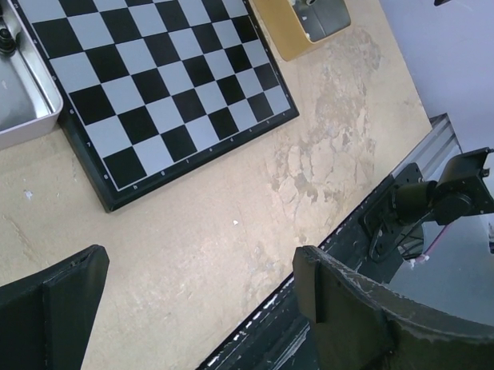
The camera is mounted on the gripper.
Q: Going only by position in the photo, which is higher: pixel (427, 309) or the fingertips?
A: The fingertips are higher in the photo.
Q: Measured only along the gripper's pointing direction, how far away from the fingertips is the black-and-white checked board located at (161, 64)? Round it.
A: Around 0.26 meters to go.
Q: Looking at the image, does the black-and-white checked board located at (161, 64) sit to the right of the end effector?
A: Nope
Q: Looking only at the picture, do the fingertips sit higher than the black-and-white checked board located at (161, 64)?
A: Nope.
